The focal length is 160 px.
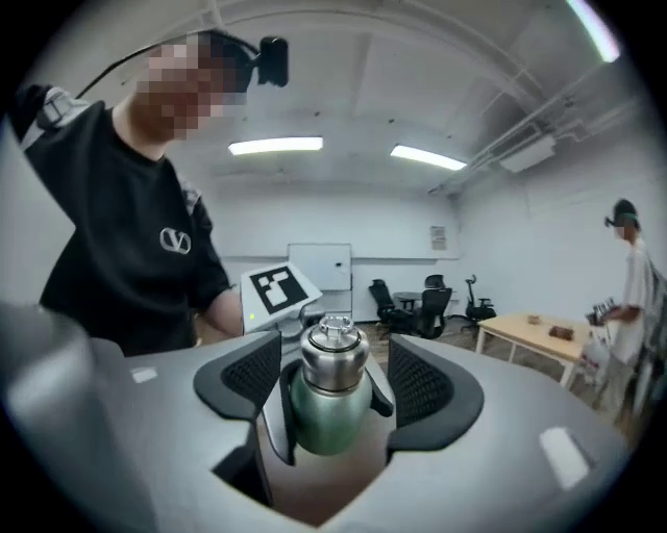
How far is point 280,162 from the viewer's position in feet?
9.23

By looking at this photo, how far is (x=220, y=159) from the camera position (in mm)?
2468

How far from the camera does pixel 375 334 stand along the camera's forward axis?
2772 millimetres

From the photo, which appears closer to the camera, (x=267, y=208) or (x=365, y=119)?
(x=365, y=119)

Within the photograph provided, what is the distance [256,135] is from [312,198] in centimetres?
160.9

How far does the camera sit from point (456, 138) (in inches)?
73.85

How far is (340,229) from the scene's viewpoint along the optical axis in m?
3.24

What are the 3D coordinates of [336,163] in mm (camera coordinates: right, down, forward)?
(87, -1951, 2903)

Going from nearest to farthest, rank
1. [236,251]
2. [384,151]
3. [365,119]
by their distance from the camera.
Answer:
[365,119] < [384,151] < [236,251]

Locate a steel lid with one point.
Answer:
(335, 352)

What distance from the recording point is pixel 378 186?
330.6cm

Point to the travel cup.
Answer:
(327, 413)

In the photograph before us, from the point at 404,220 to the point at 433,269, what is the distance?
1.34 metres

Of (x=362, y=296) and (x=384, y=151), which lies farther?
(x=362, y=296)

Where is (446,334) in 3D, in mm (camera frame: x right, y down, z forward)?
(2196, 1435, 2452)

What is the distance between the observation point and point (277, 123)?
190.3 cm

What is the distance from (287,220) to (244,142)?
172.9cm

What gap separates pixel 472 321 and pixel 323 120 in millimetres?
4897

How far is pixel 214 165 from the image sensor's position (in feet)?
8.43
